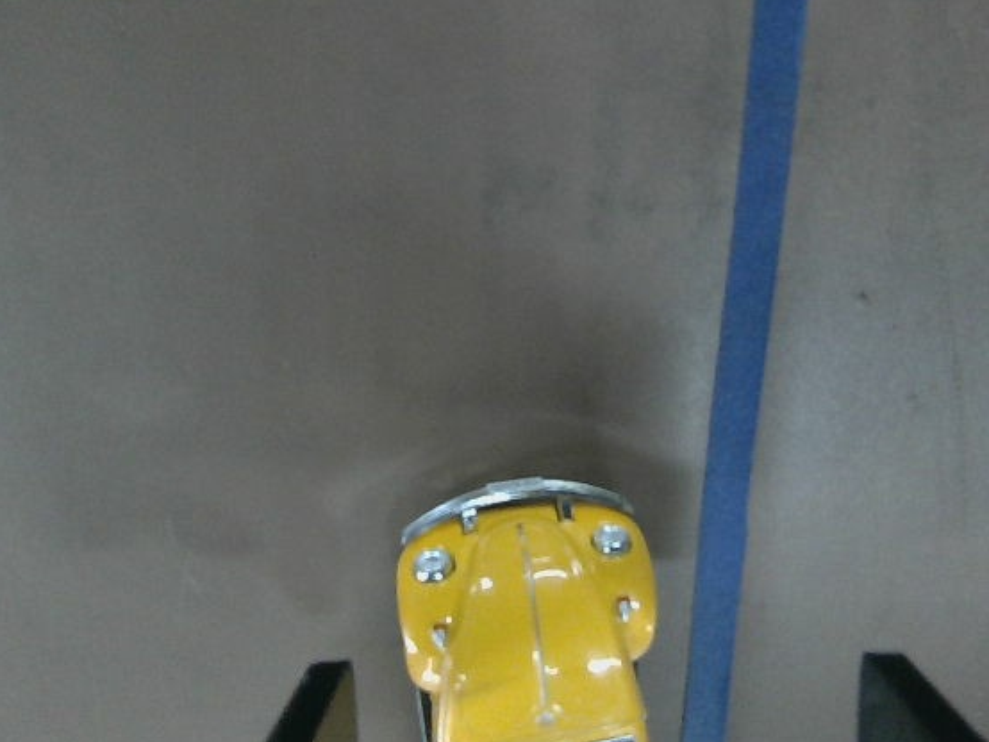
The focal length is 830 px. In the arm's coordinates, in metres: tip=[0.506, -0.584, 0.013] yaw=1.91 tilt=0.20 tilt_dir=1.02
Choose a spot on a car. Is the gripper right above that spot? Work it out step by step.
Car: pixel (525, 577)
Spot straight below the gripper: (602, 684)
Offset right in the image ≈ -0.015 m
Offset up in the image ≈ 0.027 m
Image right, in the arm's axes = (cos(yaw), sin(yaw)) = (cos(1.91), sin(1.91)) = (-0.333, 0.943)
Image up, in the arm's axes = (-sin(yaw), cos(yaw)) = (-0.943, -0.333)
Move = offset right × image right + offset up × image up = -0.015 × (-0.333, 0.943) + 0.027 × (-0.943, -0.333) = (-0.020, -0.023) m
Target = tip + move = (0.506, -0.584) + (-0.020, -0.023) = (0.486, -0.607) m
Distance to move = √((-0.020)² + (-0.023)²) = 0.030 m
Lined up (within 0.02 m)? 0.030 ≥ 0.02, so no
